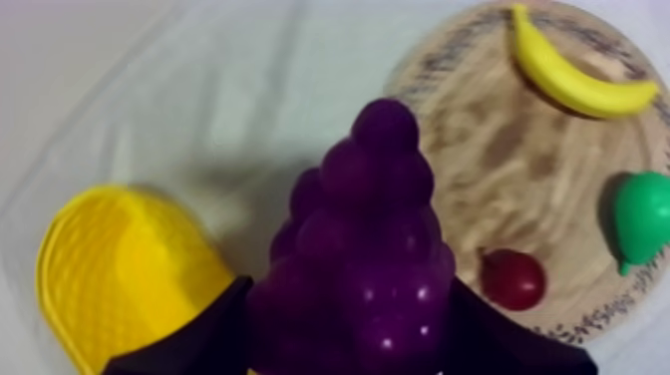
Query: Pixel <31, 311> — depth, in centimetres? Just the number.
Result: 43.5
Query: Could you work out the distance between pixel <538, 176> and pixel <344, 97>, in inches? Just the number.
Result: 7.6
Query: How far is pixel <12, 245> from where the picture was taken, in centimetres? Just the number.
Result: 43.8
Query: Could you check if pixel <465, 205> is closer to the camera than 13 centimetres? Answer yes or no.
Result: no
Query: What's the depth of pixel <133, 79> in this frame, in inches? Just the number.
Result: 15.4
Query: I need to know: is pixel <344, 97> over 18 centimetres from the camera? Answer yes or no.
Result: yes
